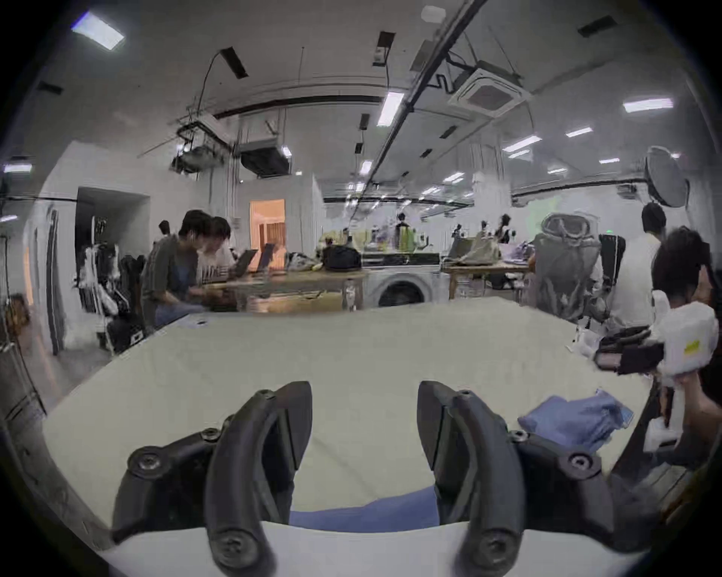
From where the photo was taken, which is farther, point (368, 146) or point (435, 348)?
point (368, 146)

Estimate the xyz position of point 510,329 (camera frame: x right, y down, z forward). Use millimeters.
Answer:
(623, 168, 750)

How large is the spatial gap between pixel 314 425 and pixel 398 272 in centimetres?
121.2

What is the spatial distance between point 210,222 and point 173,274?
43.6cm

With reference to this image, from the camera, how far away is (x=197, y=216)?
3.529 ft

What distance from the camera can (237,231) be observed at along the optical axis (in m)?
5.45

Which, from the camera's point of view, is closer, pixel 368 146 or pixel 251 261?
pixel 251 261

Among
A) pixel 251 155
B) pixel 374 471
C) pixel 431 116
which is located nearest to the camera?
pixel 374 471

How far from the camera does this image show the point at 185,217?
3.410 ft

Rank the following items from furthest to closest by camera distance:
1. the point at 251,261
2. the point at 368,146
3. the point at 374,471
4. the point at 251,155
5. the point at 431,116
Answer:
1. the point at 368,146
2. the point at 431,116
3. the point at 251,155
4. the point at 251,261
5. the point at 374,471

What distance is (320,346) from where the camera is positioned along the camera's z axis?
2.322 ft

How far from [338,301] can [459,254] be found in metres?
1.14

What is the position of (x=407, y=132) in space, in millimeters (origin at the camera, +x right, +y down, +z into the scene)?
(1676, -5712, 6350)

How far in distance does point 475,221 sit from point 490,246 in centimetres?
564.9

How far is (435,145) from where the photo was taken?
7.22m

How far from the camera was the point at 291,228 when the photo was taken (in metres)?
5.87

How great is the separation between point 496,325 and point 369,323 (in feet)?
1.85

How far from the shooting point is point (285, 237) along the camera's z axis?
19.425 ft

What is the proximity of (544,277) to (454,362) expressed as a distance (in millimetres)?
1113

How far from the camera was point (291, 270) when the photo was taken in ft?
4.62

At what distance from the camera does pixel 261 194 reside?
215.26 inches

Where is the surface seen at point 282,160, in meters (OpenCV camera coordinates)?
(-2.084, -3.425, 4.793)

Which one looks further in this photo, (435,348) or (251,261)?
(251,261)
